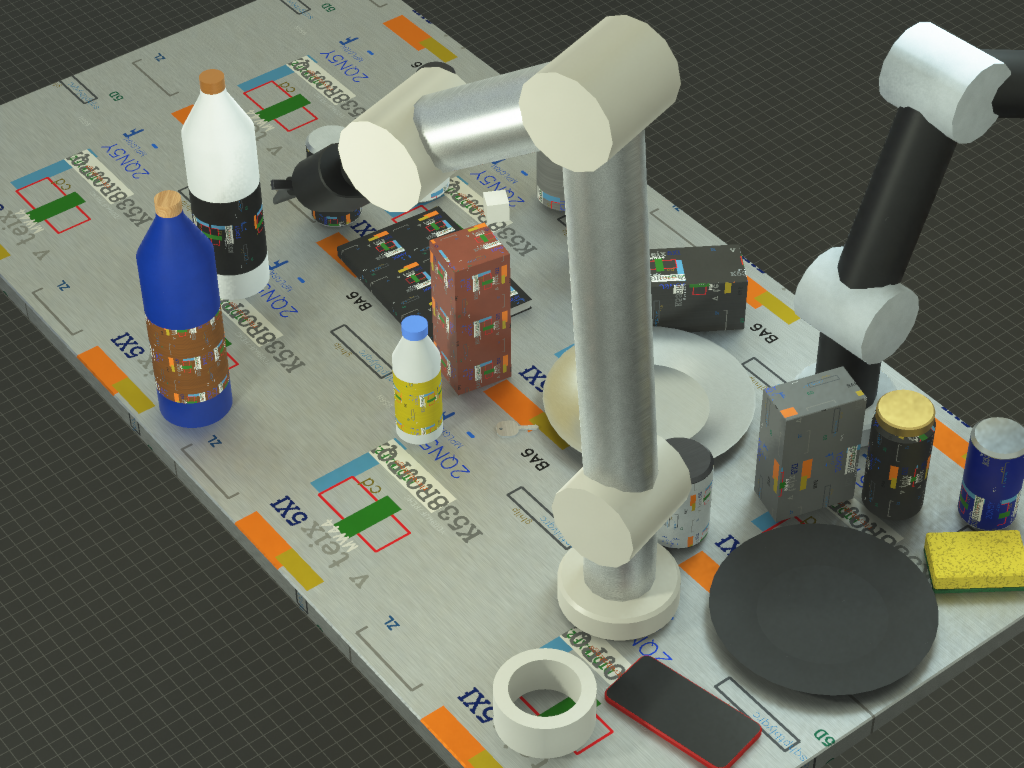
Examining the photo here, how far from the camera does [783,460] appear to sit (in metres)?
2.514

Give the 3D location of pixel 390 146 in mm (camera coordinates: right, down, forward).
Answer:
(-116, -227, 2179)

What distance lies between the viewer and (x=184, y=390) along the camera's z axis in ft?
8.730

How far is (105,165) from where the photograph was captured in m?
3.080

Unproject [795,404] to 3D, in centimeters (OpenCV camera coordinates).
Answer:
(31.0, 2.2, 249.1)

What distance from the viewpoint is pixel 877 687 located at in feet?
7.820

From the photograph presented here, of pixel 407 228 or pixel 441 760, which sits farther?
pixel 441 760

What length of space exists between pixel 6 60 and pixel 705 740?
2.757m

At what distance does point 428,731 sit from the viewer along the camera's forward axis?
237.2 cm

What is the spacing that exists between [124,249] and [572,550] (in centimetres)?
80.5

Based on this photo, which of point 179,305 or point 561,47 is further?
point 561,47

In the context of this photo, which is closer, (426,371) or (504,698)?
(504,698)

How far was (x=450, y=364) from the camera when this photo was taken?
2.728 m

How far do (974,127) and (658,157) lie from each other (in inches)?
74.90

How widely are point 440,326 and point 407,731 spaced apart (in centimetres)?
84.6

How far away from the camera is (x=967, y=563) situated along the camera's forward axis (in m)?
2.495

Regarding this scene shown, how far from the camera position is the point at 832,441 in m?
2.526
